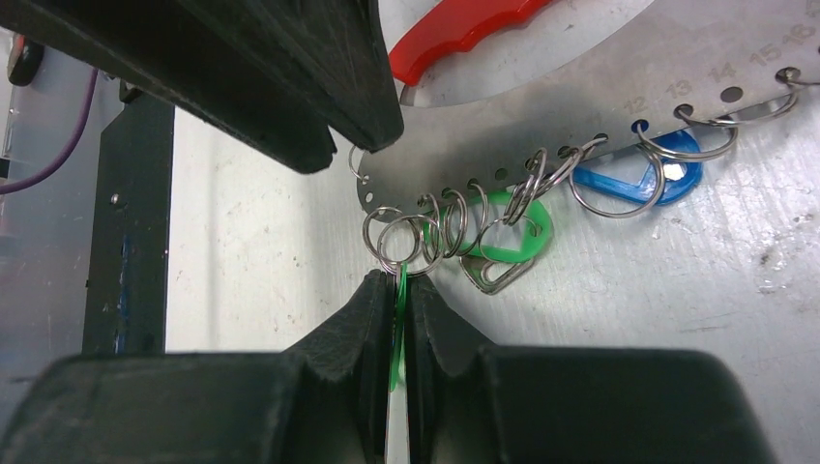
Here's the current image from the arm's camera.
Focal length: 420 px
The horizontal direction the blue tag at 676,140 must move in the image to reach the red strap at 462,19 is left.
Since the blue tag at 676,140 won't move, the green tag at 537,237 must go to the right in the image to meet it.
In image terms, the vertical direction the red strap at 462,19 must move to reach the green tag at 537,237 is down.
